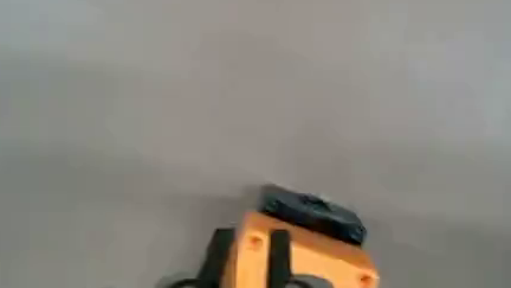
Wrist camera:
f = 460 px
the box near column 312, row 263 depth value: 0.255m
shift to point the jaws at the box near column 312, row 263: 0.026m right, 0.050m down
